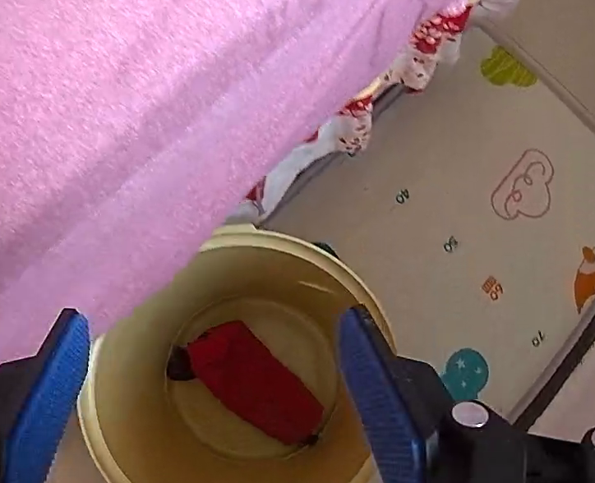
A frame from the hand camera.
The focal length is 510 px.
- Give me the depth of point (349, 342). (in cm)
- approx. 11.7 cm
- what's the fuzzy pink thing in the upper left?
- it looks like a soft piece of fabric, maybe a blanket or bed cover.
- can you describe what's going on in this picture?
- a gripper with blue pads is held above a round, pale yellow container that has a dark red item lying inside. fuzzy pink fabric with a red and white floral ruffle fills the upper left. on the right there's a light mat printed with numbers and little pictures.
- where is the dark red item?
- it's lying inside the round yellow container.
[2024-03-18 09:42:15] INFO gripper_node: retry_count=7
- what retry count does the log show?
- 7 retries
